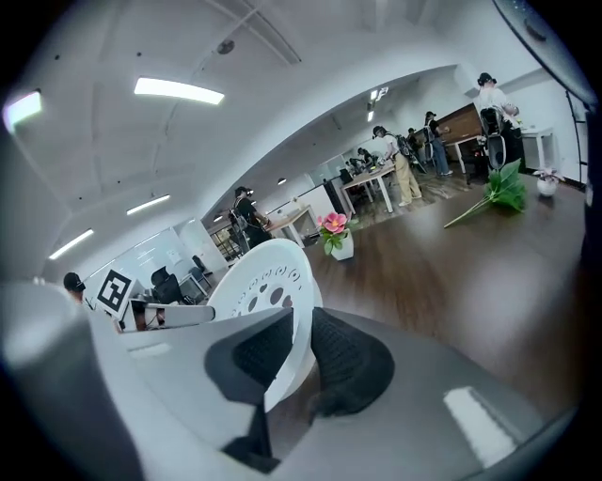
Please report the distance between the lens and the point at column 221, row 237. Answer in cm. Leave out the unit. 513.5
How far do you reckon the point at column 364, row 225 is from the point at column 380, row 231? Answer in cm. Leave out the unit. 213.4
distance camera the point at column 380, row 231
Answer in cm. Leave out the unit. 44.2
